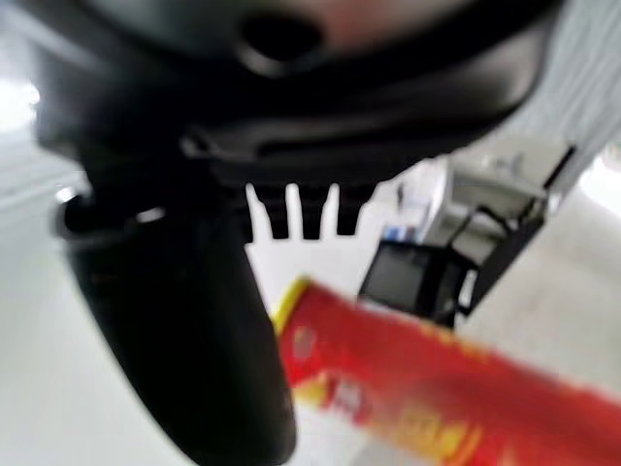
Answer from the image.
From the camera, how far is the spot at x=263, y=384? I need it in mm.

78 millimeters.

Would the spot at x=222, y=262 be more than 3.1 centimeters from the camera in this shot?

Yep.

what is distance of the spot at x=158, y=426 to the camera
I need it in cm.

7.4 centimeters.

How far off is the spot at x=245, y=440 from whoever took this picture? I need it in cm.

8.0 centimeters.

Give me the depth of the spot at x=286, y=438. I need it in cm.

8.9 centimeters.

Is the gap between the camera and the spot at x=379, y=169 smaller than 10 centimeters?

Yep.

